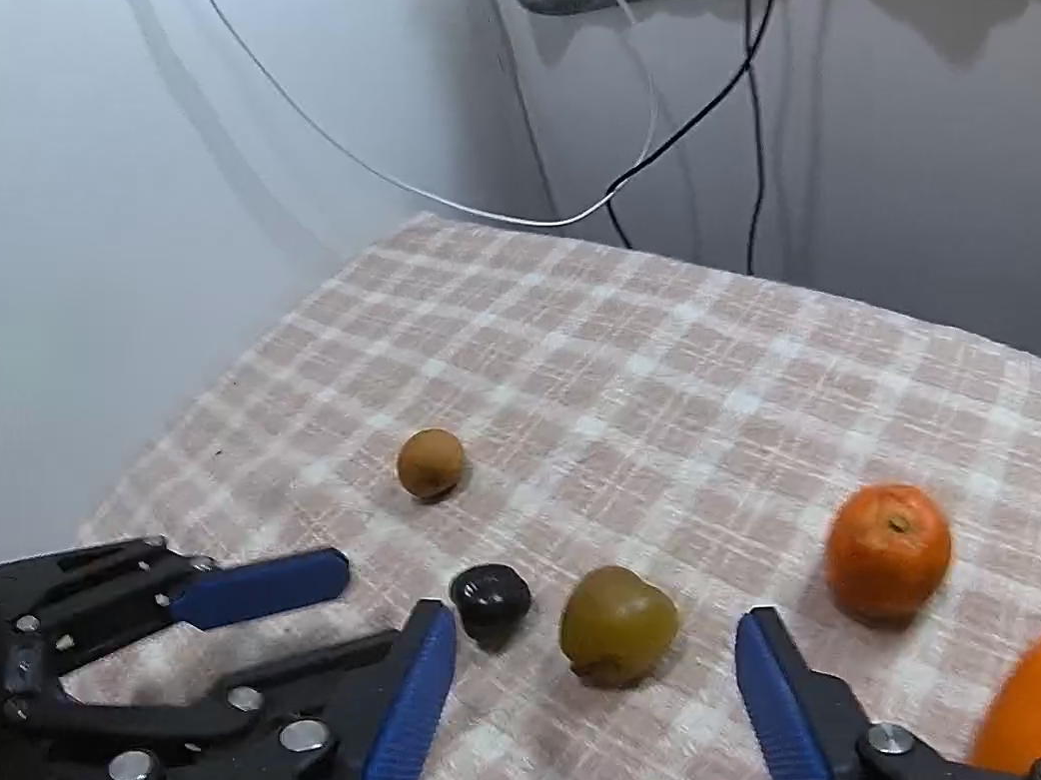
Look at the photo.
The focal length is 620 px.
Q1. If someone looks at this photo as it is, which side, left or right, should they search for the small orange located at (887, 564)?
A1. right

Q2. From the camera's view, the space between the small orange located at (887, 564) and the dark plum lies on which side of the dark plum, left or right?
A2. right

Q3. If a function returns true when its first argument is farther from the camera, does `check(the brown fruit located at (430, 461), the small orange located at (887, 564))` return true?
A3. yes

Q4. Which wording, closer to or farther from, turns 'the brown fruit located at (430, 461) is ___ the lens than the small orange located at (887, 564)' into an incorrect statement?
A4. closer to

